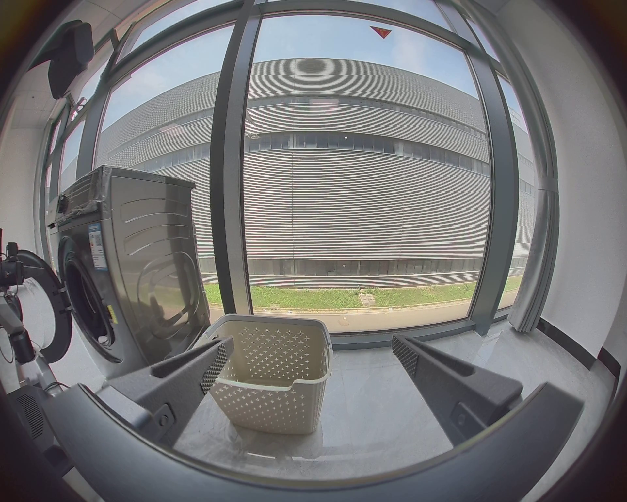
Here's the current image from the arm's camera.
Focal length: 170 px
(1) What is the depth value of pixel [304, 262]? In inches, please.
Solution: 30.7
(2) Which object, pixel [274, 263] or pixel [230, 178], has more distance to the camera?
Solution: pixel [274, 263]
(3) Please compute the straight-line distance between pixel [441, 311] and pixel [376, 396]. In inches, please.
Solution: 26.2
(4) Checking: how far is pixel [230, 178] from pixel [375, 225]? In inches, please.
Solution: 25.2
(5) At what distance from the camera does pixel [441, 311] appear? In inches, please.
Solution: 33.9
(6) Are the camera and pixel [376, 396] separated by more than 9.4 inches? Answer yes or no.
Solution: yes
